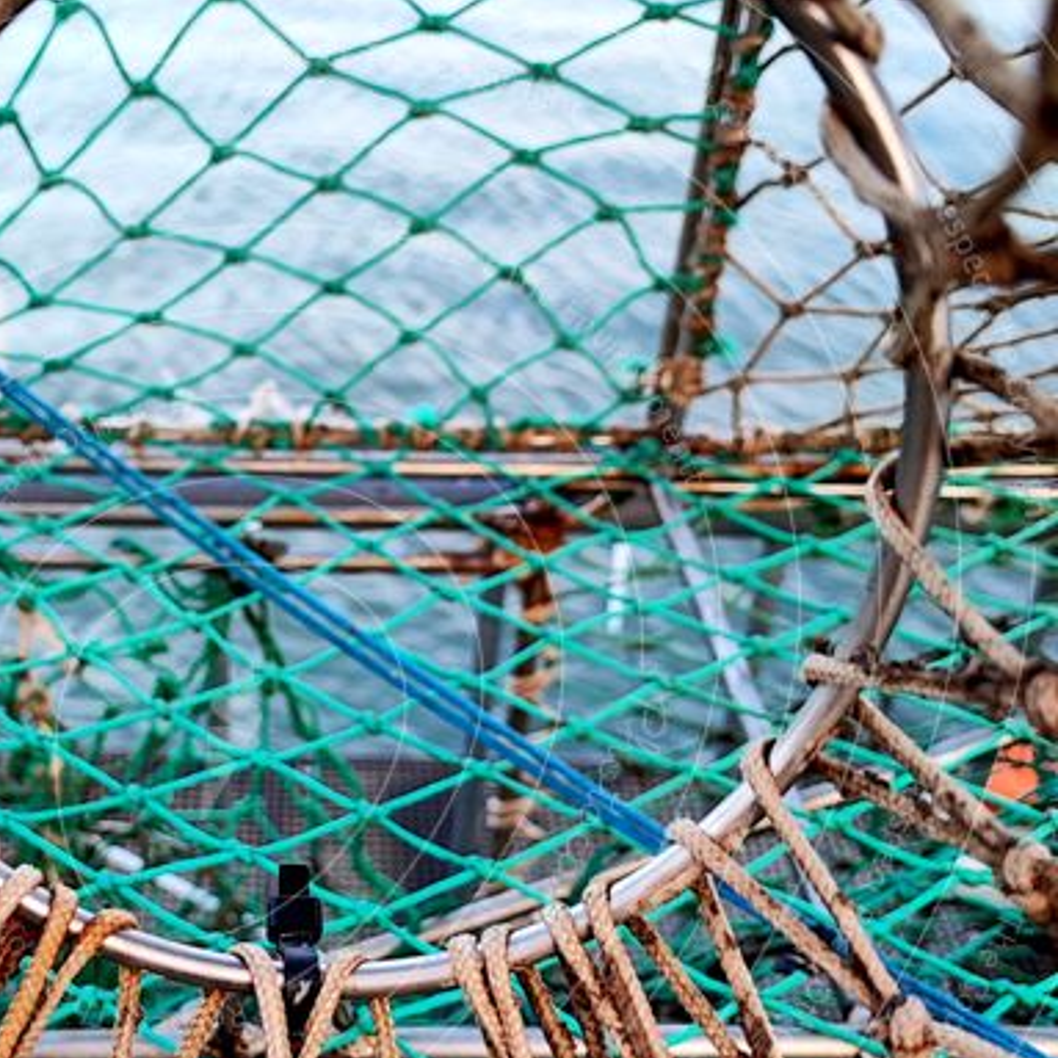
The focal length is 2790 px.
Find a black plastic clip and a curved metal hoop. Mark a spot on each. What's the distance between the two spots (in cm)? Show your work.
Black plastic clip: at (296, 943), depth ≈ 60.7 cm
Curved metal hoop: at (888, 570), depth ≈ 58.4 cm
Offset across the image ≈ 14.7 cm
Depth offset = 60.7 - 58.4 = 2.3 cm
Total distance = √(offset across the image² + depth offset²) = √(14.7² + 2.3²) = 14.9 cm
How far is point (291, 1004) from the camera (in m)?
0.603
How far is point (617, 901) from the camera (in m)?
0.592
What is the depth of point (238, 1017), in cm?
62.0
